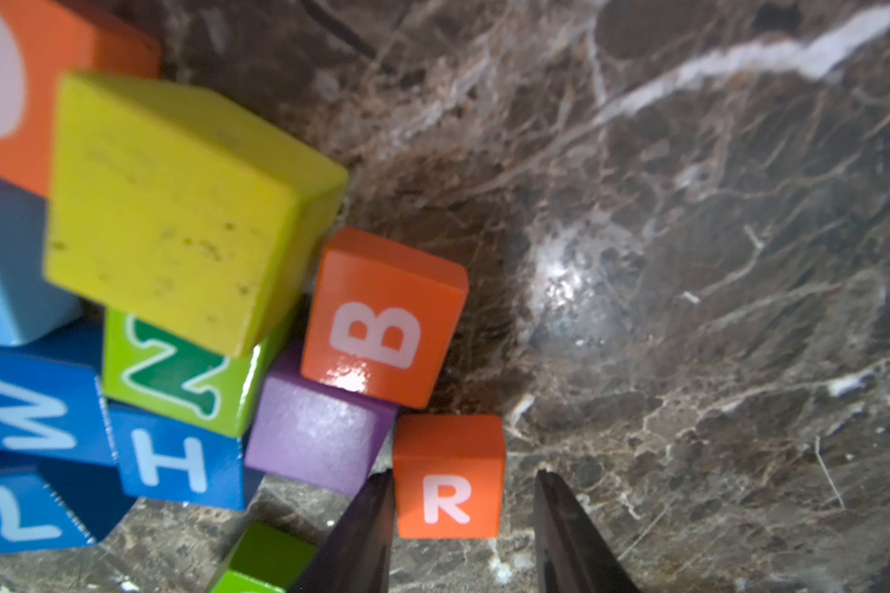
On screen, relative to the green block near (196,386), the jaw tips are lower.
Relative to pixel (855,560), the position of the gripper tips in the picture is higher.
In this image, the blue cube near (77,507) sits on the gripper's left.
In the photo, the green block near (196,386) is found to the left of the gripper.
